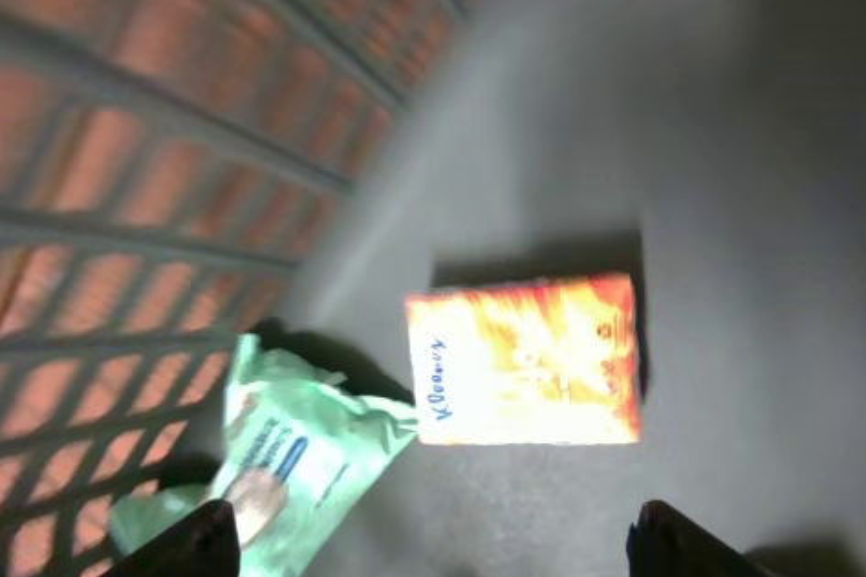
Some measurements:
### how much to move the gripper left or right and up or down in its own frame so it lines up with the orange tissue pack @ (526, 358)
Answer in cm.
right: 3.2, down: 2.1

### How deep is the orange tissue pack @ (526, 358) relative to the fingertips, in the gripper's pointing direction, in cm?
9.5

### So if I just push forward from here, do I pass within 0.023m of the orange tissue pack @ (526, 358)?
no

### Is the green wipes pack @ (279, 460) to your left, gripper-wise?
yes

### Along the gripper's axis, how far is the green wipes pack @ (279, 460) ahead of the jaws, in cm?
9.9

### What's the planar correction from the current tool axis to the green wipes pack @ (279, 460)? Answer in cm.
left: 5.3, down: 6.5

